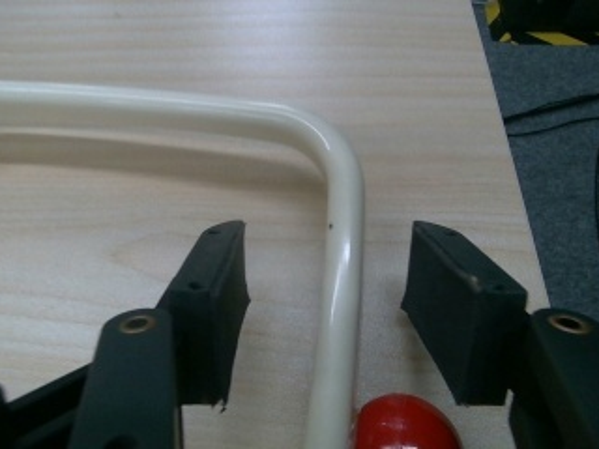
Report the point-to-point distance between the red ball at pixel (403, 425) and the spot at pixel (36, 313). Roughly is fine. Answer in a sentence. From the red ball at pixel (403, 425) to the spot at pixel (36, 313) it is 11 centimetres.
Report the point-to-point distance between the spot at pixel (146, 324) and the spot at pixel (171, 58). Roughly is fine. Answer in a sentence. From the spot at pixel (146, 324) to the spot at pixel (171, 58) it is 14 centimetres.
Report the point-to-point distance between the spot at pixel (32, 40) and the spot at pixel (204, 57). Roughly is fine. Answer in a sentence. From the spot at pixel (32, 40) to the spot at pixel (204, 57) it is 8 centimetres.
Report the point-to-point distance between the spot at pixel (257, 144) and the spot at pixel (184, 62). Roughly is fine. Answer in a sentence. From the spot at pixel (257, 144) to the spot at pixel (184, 62) it is 5 centimetres.
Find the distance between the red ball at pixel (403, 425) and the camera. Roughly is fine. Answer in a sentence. Along the camera's viewing axis, the red ball at pixel (403, 425) is 8 centimetres out.
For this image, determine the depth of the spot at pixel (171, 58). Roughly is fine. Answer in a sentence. The scene depth at the spot at pixel (171, 58) is 17 centimetres.
